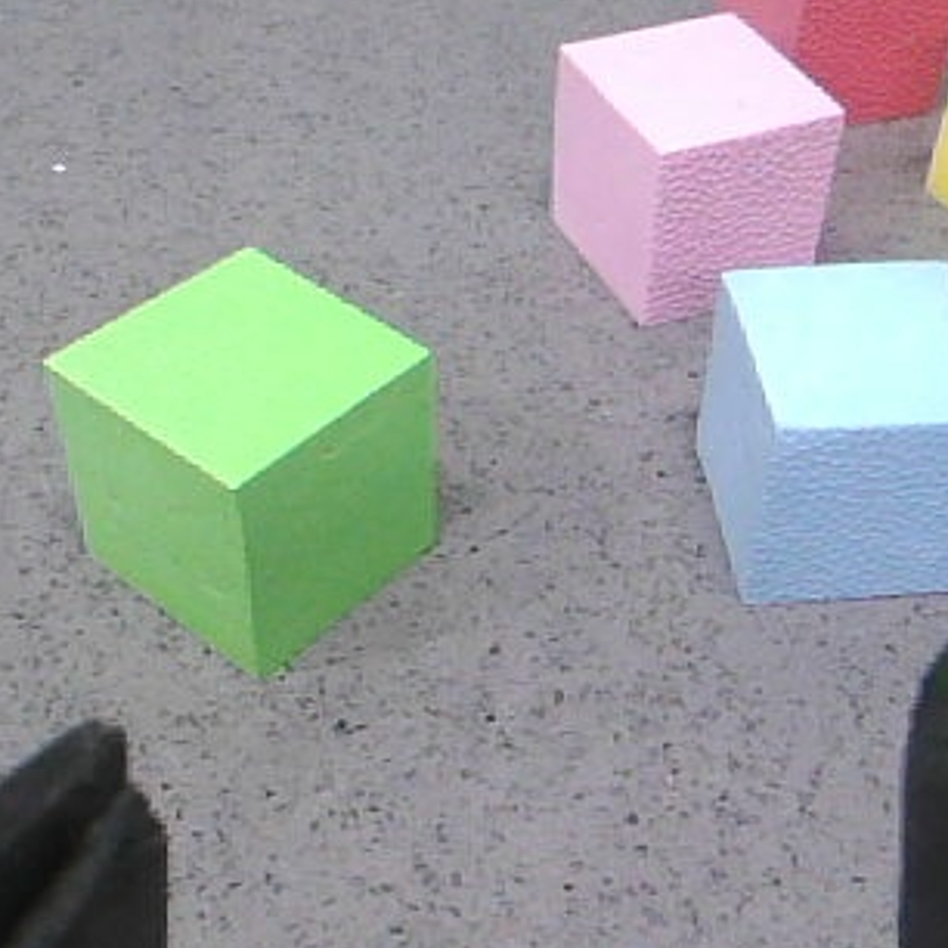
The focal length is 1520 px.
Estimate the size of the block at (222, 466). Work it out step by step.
Actual size ~ 9.1 cm
Edge pixels: (104, 562), (393, 328)
Apparent size = sqrt((393 - 104)**2 + (562 - 328)**2) = 372 px
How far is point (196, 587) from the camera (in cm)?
34.1
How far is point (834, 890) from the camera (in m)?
0.317
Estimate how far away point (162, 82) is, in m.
0.534
